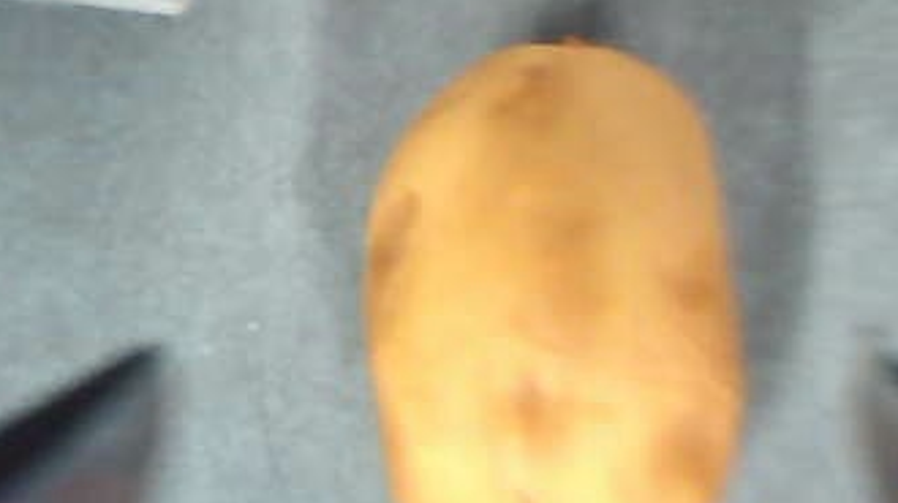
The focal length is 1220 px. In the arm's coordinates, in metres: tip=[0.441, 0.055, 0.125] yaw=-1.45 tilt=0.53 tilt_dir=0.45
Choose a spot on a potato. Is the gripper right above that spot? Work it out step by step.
Potato: pixel (548, 275)
Spot straight below the gripper: (590, 354)
Error right in the picture ≈ -0.007 m
Error up in the picture ≈ 0.011 m
Picture right, in the arm's axes = (cos(yaw), sin(yaw)) = (cos(-1.45), sin(-1.45)) = (0.121, -0.993)
Picture up, in the arm's axes = (-sin(yaw), cos(yaw)) = (0.993, 0.121)
Move = error right * picture right + error up * picture up = -0.007 * (0.121, -0.993) + 0.011 * (0.993, 0.121) = (0.010, 0.008) m
Goal = tip + move = (0.441, 0.055) + (0.010, 0.008) = (0.451, 0.063) m
Length of the move = sqrt(0.010^2 + 0.008^2) = 0.013 m
Lined up (within 0.02 m)? 0.013 < 0.02, so yes
